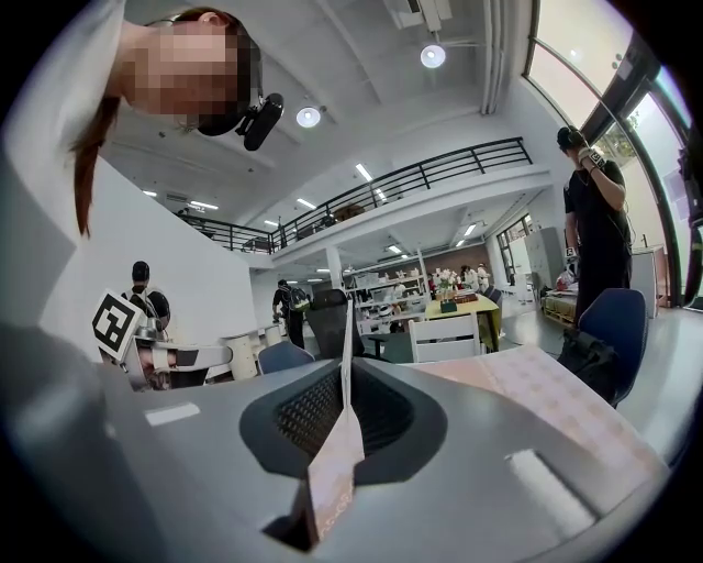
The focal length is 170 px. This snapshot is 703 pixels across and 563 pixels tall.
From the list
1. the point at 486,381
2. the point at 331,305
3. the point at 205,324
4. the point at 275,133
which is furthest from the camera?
the point at 275,133

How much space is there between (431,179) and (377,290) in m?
2.902

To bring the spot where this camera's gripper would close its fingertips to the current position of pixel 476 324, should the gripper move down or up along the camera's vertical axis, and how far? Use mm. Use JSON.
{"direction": "down", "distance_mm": 182}

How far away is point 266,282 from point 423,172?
6171 mm

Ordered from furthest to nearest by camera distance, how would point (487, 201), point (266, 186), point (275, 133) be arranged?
point (266, 186) → point (275, 133) → point (487, 201)

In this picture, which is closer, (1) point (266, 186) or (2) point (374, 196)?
(2) point (374, 196)

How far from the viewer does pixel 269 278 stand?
242.51 inches

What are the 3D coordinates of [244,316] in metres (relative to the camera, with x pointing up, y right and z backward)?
(-0.713, -1.981, -2.778)

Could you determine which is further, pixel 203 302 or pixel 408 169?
pixel 408 169

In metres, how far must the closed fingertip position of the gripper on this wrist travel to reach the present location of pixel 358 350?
1.630

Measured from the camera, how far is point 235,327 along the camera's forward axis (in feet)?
8.408

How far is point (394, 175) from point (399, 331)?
382.3 centimetres

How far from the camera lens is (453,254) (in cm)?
643.2

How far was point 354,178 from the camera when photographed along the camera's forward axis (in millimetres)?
5864

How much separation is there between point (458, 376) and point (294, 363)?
99.8 centimetres

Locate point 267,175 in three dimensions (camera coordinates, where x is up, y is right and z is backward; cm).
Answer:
(381.2, -304.4, -519.8)

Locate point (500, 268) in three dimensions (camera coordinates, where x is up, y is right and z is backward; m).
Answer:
(0.372, 5.950, -5.215)

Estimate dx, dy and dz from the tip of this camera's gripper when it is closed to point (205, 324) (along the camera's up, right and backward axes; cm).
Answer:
(-69.3, -228.8, -199.9)

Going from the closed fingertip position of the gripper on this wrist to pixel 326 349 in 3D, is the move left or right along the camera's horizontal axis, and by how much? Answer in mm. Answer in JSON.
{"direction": "left", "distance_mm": 205}

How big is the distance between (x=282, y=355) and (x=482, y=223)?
572.8cm

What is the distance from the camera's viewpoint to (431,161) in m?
3.053

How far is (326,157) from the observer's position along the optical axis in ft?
14.543

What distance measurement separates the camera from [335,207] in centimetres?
467.4

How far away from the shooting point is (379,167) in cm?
517.7

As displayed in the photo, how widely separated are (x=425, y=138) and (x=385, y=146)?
1.125 metres

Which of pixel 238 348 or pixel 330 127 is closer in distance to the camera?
pixel 238 348

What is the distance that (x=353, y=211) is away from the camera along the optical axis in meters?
4.402
